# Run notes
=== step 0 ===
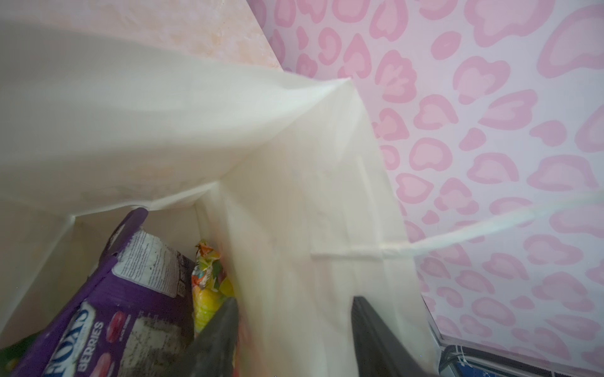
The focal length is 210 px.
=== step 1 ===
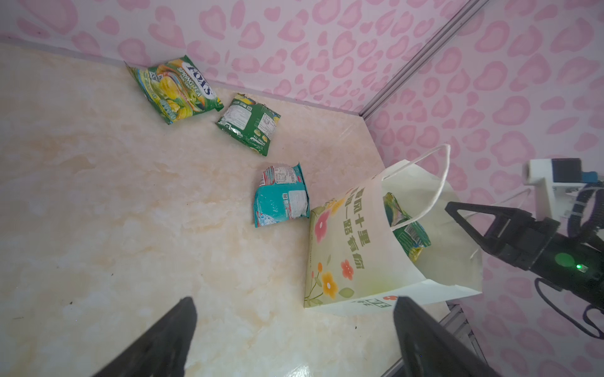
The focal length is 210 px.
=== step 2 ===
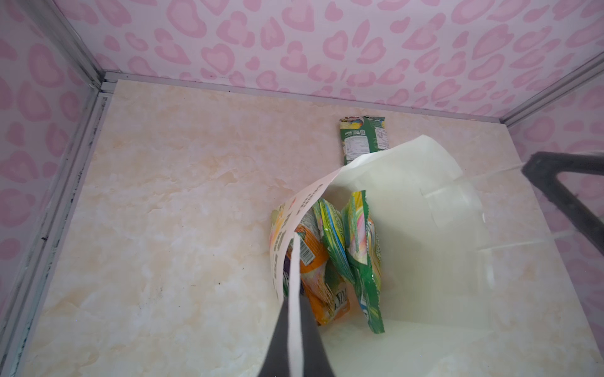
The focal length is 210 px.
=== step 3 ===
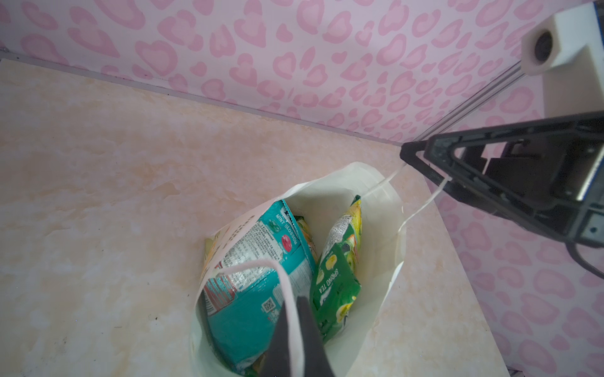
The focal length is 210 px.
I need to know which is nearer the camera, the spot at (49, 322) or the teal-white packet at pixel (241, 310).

The nearer one is the teal-white packet at pixel (241, 310).

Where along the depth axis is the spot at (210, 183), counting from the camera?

Its depth is about 0.429 m.

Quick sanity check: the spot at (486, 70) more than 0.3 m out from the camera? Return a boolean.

true

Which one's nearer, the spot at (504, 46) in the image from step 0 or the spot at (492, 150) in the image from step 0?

The spot at (504, 46) in the image from step 0 is closer.

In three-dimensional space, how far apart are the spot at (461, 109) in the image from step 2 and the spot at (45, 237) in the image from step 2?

roughly 1.072 m

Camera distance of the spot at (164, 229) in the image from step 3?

That's 0.360 m.

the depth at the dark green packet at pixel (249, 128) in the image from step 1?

Somewhere near 0.507 m.

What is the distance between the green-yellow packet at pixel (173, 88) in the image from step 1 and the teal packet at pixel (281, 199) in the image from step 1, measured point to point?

About 0.319 m.

